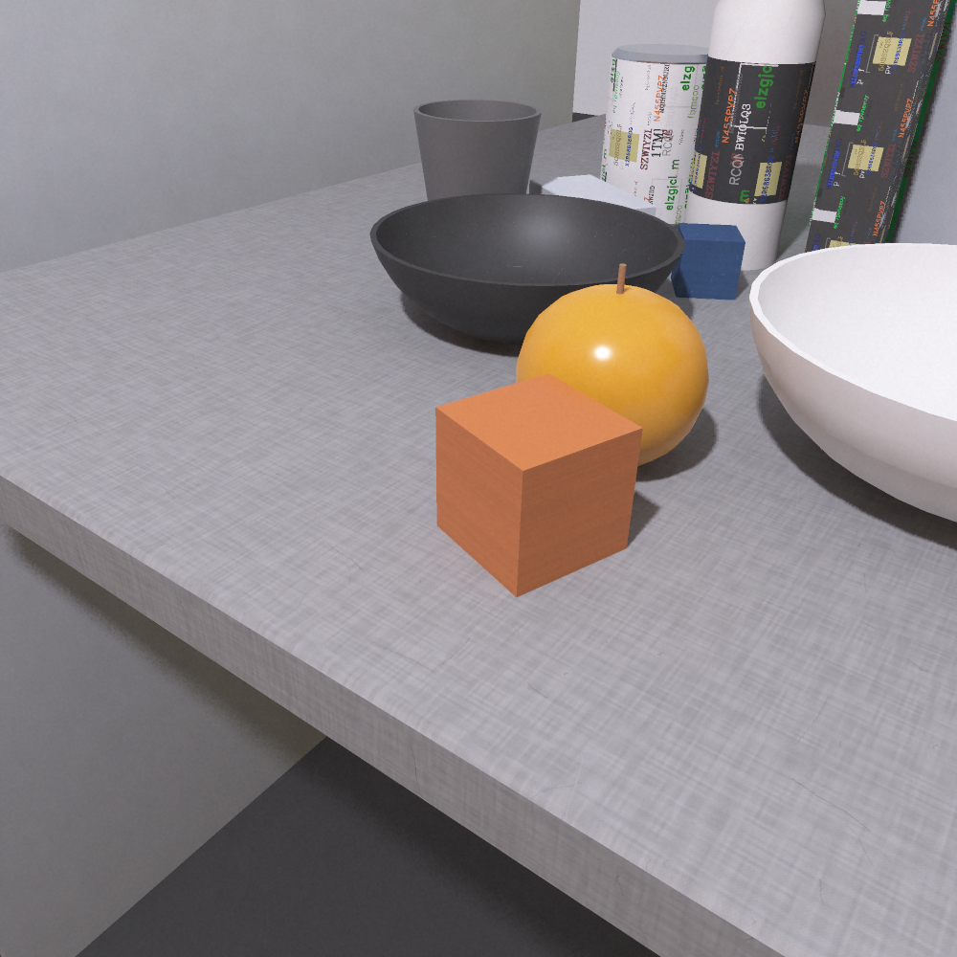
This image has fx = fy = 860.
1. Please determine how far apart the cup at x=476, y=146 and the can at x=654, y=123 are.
About 13.5 cm
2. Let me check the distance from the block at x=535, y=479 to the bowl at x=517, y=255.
About 28.2 cm
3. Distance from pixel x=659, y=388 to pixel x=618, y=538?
About 5.3 cm
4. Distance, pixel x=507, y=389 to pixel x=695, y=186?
About 31.0 cm
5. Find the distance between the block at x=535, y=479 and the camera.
About 24.4 cm
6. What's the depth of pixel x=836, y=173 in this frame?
About 46.8 cm
